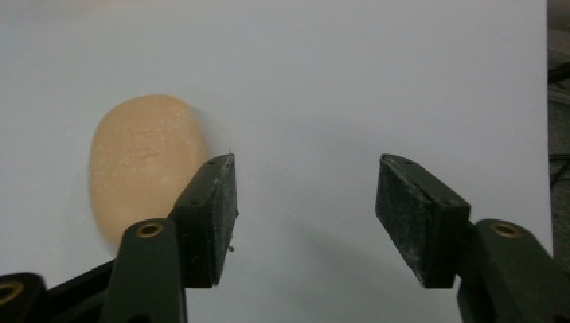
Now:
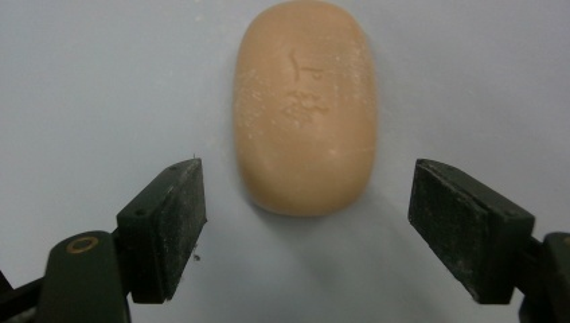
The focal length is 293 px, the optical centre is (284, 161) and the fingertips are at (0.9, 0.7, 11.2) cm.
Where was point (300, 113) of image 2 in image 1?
[136, 162]
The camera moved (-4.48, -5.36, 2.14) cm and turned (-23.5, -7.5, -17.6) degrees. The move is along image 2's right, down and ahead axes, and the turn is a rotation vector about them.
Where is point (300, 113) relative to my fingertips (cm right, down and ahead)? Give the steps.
Match in image 1: (136, 162)
Lens distortion: small
Without the rotation = (136, 162) rotated by (23.5, 7.5, 17.6) degrees = (193, -4)
Disparity in y = -4 - 113 = -117 px
Pixels from centre = -4 - 161 = -165 px
Depth = (focal length * move down - pixels from centre * move ahead) / disparity = (293 * (-5.36) - (-165) * 2.14) / (-117) = (-1570.48 - (-353.1)) / (-117) = -1217.38 / (-117) = 10.4 cm
Right of the camera = (x - centre x) * depth / focal length = (300 - 284) * 10.4 / 293 = 0.6 cm
Down from the camera = (y - centre y) * depth / focal length = (113 - 161) * 10.4 / 293 = -1.7 cm
Offset = (right, down, depth) - fingertips = (0.6, -1.7, 10.4) - (0.9, 0.7, 11.2) = (-0.3, -2.4, -0.8) cm
Would closing now pinch that exact spot? no
